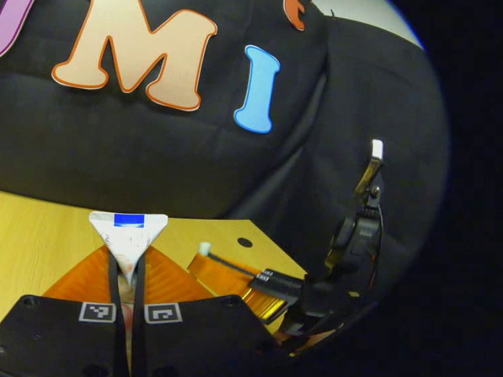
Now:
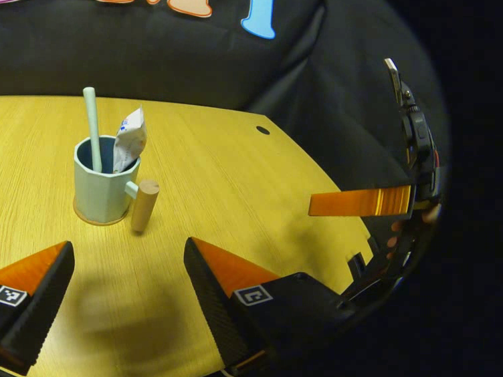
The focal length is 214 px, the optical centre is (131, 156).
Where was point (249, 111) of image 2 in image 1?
[231, 218]
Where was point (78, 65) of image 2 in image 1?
[35, 163]
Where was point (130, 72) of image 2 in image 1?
[93, 178]
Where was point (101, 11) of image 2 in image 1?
[63, 98]
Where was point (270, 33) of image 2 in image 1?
[266, 126]
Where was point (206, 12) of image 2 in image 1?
[193, 104]
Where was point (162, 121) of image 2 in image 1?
hidden
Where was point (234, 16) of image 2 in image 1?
[227, 107]
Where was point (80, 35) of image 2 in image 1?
[37, 127]
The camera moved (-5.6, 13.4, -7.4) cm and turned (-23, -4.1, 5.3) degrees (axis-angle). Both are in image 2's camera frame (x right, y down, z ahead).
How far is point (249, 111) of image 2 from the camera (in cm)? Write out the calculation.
In image 1: (231, 218)
Lens distortion: too large to triangulate
Depth by eye ≈ 72.3 cm
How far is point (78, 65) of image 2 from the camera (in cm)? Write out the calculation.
In image 1: (35, 163)
Lens distortion: too large to triangulate
Depth by eye ≈ 51.8 cm
